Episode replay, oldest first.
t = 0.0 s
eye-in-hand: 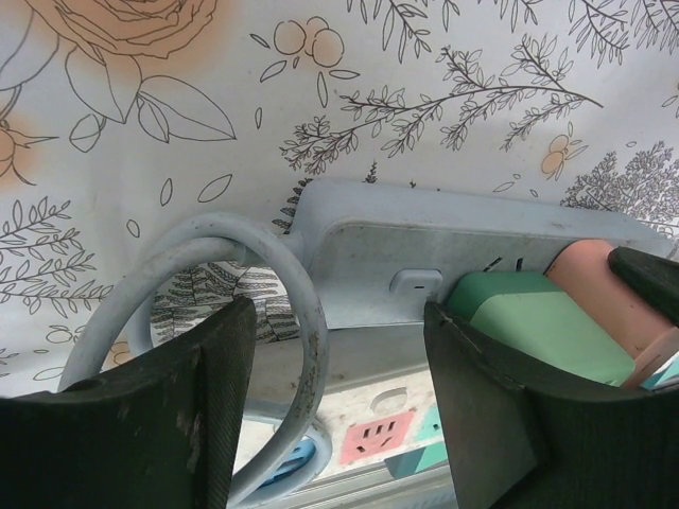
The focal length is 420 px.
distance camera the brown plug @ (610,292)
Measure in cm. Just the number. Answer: 13.7
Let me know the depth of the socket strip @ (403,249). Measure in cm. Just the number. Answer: 12.3
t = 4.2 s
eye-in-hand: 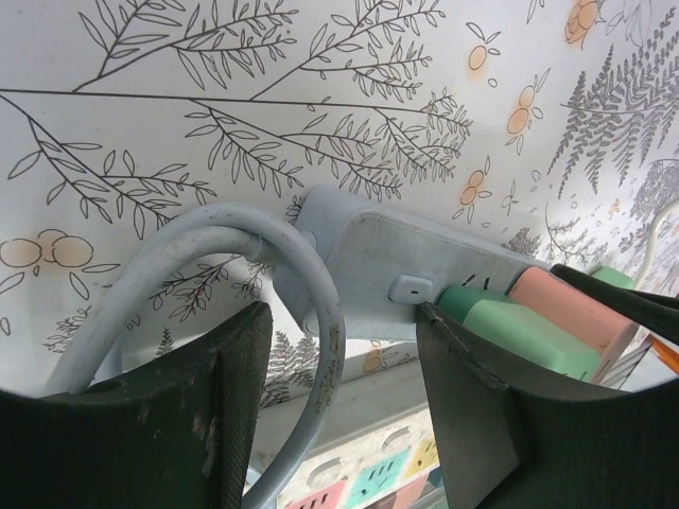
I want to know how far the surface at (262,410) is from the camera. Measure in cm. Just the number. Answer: 18.2
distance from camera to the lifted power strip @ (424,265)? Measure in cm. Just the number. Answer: 13.8
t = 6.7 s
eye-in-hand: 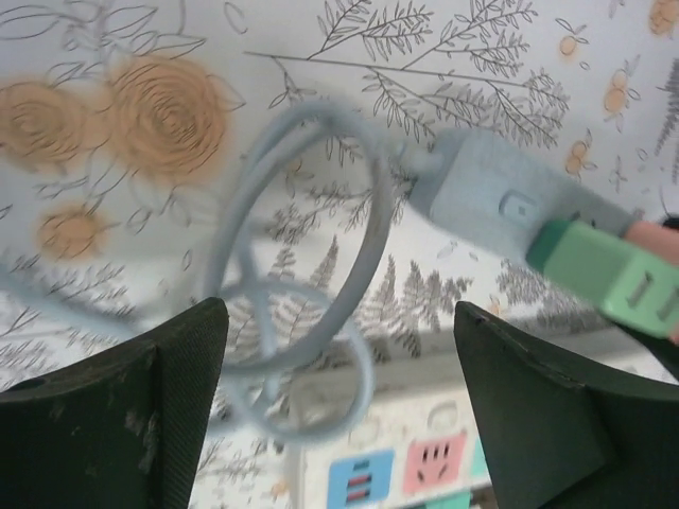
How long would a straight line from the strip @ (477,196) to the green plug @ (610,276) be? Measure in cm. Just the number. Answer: 5.6
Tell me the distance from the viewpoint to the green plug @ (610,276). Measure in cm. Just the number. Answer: 14.7
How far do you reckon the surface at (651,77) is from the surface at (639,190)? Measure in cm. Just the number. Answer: 6.1
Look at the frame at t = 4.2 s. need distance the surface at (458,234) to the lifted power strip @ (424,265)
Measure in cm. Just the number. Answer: 2.4
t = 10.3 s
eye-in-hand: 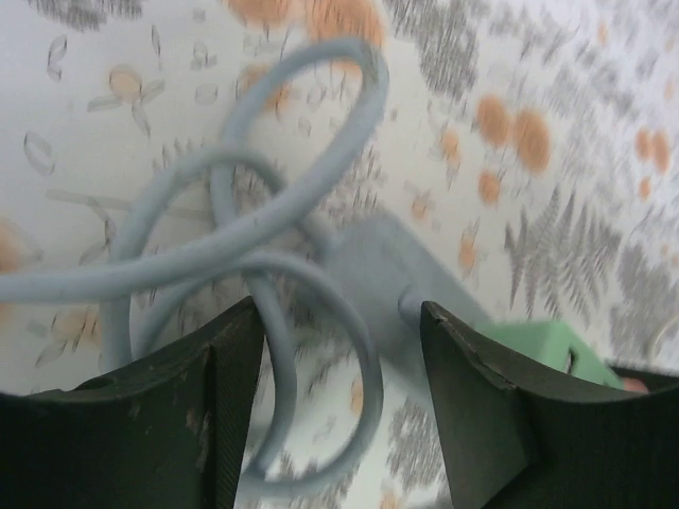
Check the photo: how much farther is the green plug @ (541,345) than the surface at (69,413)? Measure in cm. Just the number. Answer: 7.2
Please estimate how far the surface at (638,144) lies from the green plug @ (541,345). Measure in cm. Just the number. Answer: 33.2
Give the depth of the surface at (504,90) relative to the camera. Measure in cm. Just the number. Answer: 24.5
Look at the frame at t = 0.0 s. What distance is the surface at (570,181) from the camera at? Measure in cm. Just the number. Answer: 17.5
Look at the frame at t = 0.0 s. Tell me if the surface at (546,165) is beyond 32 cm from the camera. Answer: No.
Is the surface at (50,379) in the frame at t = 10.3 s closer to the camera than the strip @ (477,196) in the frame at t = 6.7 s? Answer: Yes.
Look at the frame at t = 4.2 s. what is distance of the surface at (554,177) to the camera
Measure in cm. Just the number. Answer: 21.7
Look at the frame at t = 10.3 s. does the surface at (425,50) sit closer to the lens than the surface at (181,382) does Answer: No.
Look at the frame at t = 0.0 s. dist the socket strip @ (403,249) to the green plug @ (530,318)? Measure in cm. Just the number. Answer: 4.7
